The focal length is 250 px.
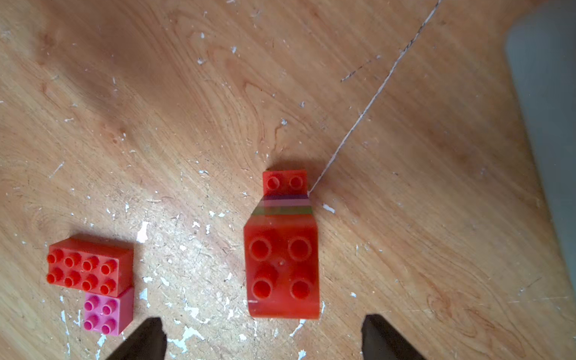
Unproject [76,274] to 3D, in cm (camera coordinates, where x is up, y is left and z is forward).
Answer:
(-7.4, 17.7, 19.4)

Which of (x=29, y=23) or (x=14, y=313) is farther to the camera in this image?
(x=14, y=313)

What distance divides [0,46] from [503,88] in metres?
0.404

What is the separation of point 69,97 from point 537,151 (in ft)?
1.161

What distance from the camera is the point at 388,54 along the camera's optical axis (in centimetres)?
19.4

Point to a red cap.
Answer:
(281, 271)

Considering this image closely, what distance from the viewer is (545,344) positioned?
8.33 inches

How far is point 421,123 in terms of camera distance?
0.198 meters

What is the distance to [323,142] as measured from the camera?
0.200 metres

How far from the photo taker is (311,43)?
7.61 inches

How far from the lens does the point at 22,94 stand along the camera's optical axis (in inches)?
7.92

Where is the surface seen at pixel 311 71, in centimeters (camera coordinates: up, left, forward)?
(7.6, -1.6, 19.5)

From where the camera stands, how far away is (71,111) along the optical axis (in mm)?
202

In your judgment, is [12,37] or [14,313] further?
[14,313]

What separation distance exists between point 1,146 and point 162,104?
161mm

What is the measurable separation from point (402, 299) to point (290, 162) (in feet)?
0.443

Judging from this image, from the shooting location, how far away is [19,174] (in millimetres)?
208
